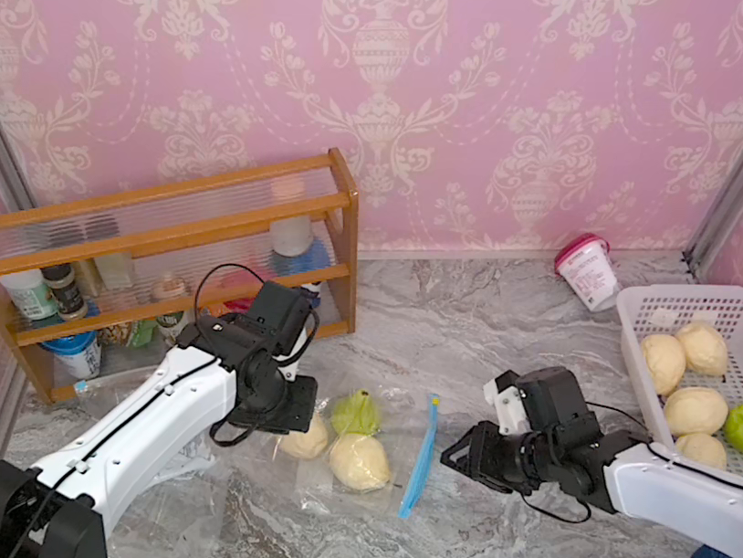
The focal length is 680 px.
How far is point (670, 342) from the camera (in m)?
1.012
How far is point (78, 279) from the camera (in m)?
0.919
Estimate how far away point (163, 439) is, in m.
0.530
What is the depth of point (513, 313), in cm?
114.2
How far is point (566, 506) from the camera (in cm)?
93.1
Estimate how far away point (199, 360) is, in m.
0.589
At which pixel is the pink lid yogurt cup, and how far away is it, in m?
(583, 259), 1.135 m
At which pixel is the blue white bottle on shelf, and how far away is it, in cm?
(296, 250), 102.0 cm
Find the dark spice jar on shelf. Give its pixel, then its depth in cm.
(60, 277), 88.7 cm
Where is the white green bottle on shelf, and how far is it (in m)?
(28, 292), 0.904 m
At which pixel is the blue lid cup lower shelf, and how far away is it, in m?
(79, 354), 0.977 m
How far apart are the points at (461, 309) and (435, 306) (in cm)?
4.4
